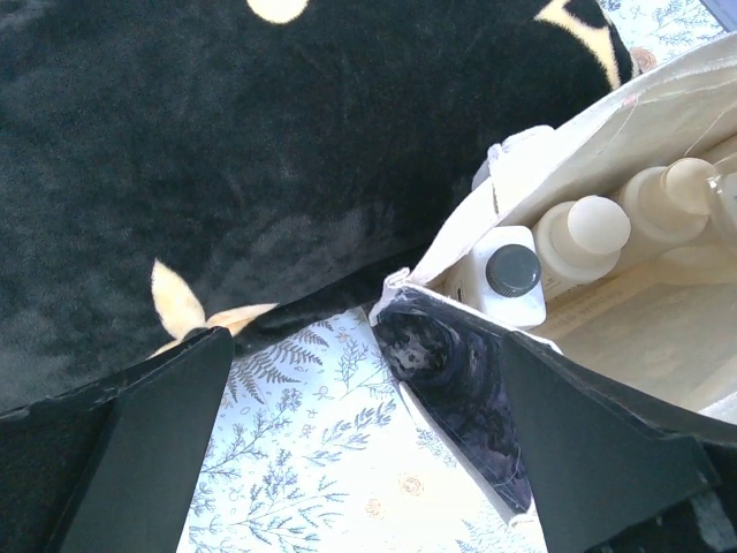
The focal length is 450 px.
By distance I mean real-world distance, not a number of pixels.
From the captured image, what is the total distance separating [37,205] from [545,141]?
0.287 m

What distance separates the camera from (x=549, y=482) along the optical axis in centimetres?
10.7

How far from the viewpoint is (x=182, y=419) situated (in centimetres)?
11.4

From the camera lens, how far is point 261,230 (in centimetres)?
30.8

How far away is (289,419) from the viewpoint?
0.456m

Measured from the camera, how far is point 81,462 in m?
0.076

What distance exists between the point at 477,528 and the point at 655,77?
398mm

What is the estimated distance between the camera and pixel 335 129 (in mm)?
289

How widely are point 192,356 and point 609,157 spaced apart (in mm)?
322

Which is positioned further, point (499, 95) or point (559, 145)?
point (499, 95)

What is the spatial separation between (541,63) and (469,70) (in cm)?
5.7

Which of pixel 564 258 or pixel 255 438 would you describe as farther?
pixel 255 438

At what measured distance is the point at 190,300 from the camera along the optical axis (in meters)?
0.326

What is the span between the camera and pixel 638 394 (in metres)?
0.090

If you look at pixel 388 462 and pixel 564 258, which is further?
pixel 388 462

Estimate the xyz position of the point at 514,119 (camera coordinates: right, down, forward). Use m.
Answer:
(0.103, -0.118, 0.322)

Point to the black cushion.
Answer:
(230, 150)

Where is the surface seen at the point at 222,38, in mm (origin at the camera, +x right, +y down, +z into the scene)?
(-91, -149, 271)
